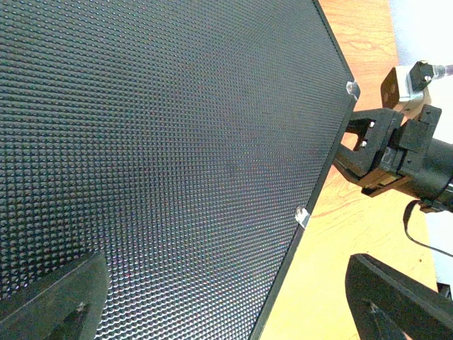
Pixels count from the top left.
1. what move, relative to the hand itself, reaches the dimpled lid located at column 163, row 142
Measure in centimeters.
2.8 cm left, then 3.1 cm up, then 4.6 cm forward
